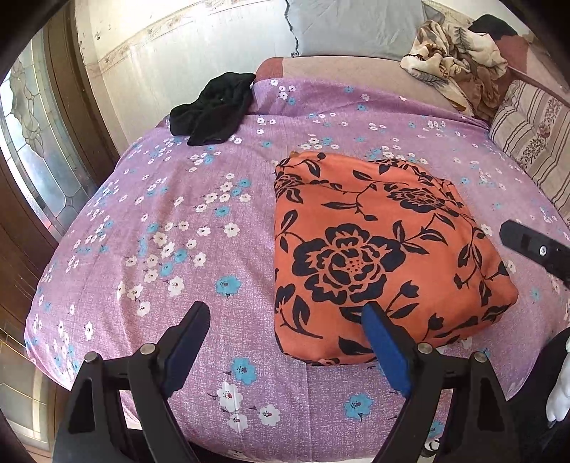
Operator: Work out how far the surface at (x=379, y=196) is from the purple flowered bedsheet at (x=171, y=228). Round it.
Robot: 0.29 m
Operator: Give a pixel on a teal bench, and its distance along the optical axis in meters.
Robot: I'd need a view that shows the teal bench, and this one doesn't.
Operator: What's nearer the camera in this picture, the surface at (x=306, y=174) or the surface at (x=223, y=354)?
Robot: the surface at (x=223, y=354)
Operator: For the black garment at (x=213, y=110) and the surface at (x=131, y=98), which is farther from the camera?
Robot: the surface at (x=131, y=98)
